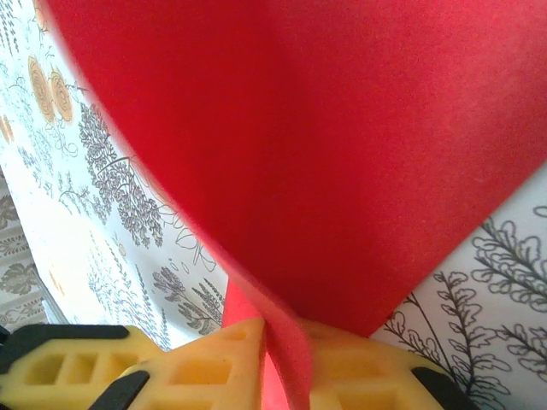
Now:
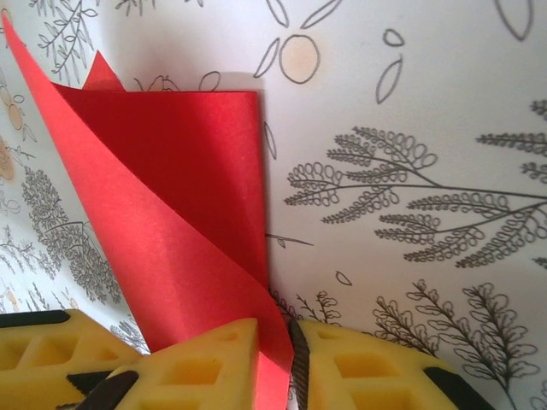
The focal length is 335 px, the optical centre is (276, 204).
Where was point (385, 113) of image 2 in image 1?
out of view
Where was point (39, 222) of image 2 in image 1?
[93, 163]
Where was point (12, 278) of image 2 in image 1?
[73, 226]
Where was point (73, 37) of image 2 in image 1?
out of view
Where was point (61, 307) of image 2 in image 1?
[112, 253]
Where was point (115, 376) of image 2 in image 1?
on the gripper
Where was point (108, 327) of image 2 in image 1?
[151, 273]
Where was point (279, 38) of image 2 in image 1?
out of view
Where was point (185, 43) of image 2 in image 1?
out of view
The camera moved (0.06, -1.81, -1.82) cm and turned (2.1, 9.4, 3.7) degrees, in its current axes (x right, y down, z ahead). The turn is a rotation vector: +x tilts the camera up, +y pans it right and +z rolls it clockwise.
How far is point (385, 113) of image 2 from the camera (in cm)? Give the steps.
Same point in image 1: out of view, so can't triangulate
Depth by eye ~ 6.1 cm
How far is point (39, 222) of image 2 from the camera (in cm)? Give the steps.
Same point in image 1: (93, 163)
Lens distortion: small
With the camera's turn undone = (93, 163) rotated by (-2.1, -9.4, -3.7) degrees = (12, 187)
Shift in y = 187 - 222 = -35 px
Pixels from centre = 187 - 204 = -17 px
Depth = (focal length * move down - pixels from centre * move ahead) / shift = (335 * (-1.81) - (-17) * (-1.82)) / (-35) = (-606.35 - 30.94) / (-35) = -637.29 / (-35) = 18.2 cm
